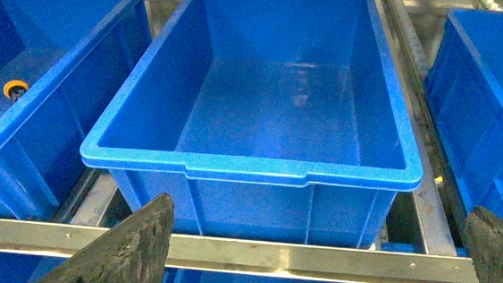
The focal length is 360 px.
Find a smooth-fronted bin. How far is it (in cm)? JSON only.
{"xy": [261, 112], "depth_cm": 67.6}
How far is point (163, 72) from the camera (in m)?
0.532
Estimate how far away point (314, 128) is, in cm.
64.1
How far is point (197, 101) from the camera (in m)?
0.696
